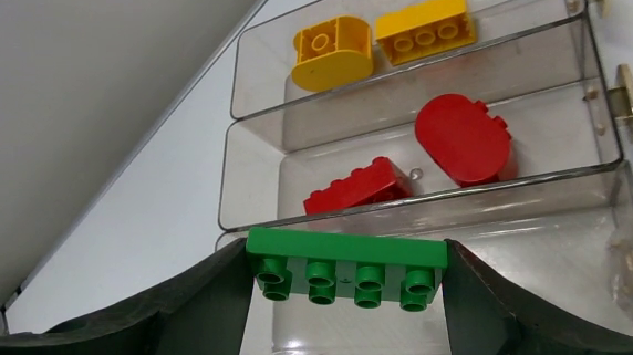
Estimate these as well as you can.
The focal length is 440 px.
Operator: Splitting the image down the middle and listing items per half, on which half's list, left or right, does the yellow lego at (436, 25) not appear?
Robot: Left
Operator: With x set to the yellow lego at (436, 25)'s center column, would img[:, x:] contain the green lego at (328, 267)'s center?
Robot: No
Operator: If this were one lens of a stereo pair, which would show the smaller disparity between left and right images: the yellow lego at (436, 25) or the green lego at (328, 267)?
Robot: The yellow lego
